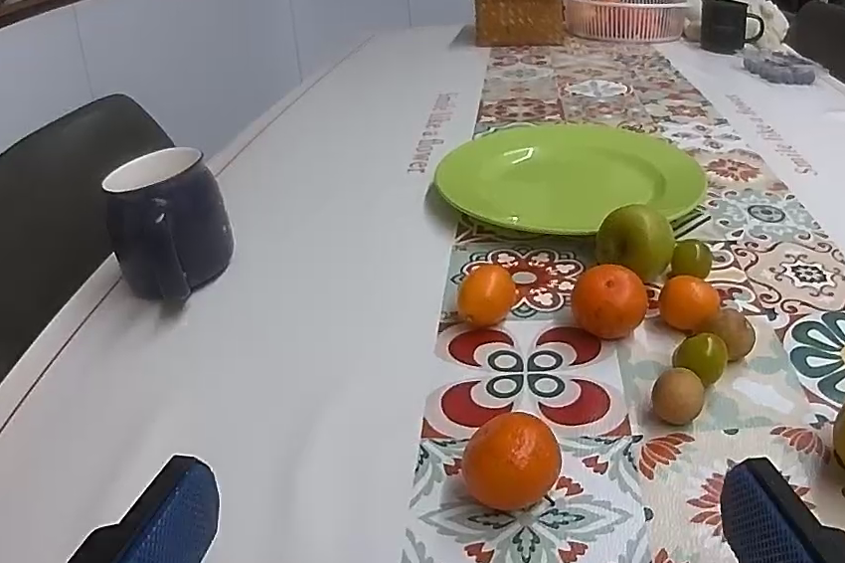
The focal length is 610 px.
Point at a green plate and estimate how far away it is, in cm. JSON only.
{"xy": [556, 180], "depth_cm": 50.6}
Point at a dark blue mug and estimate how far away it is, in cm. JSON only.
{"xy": [169, 229], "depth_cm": 35.2}
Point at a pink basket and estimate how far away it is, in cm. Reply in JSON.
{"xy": [594, 13], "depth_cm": 103.1}
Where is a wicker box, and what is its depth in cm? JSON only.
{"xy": [512, 13], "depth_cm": 99.2}
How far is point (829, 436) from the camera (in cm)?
25.6
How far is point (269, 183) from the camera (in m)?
0.561
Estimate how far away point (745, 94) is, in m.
0.743
